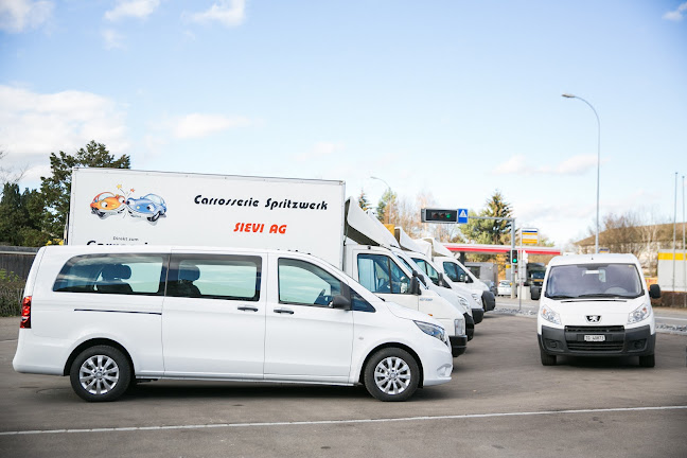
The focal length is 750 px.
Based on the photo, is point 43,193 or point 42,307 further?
point 43,193

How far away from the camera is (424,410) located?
8.43m

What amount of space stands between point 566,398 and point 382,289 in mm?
4007

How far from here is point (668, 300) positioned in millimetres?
39219

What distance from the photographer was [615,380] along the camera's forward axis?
11.5 meters

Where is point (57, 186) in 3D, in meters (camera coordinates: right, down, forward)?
(-19.77, -2.97, 51.69)

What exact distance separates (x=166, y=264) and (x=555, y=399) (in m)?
5.11

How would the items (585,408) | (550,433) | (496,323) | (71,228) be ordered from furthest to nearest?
(496,323), (71,228), (585,408), (550,433)

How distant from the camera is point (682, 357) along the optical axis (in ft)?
48.7

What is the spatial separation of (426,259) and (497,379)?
7398 millimetres

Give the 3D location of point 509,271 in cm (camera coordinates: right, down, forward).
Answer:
(1225, 317, 5516)

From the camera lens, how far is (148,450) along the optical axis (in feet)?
20.7

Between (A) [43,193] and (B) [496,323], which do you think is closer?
(B) [496,323]

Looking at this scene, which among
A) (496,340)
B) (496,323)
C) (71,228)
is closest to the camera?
(71,228)

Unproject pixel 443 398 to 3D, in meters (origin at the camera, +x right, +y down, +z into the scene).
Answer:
(1.27, 2.14, 9.47)

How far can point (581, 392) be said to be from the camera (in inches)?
395

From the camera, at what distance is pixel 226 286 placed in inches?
352

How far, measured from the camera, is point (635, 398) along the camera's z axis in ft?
31.1

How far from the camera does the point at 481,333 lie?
21359mm

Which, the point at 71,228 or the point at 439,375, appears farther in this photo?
the point at 71,228

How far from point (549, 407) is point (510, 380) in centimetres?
273

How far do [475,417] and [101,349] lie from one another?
4349 millimetres

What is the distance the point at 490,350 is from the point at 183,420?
997 centimetres
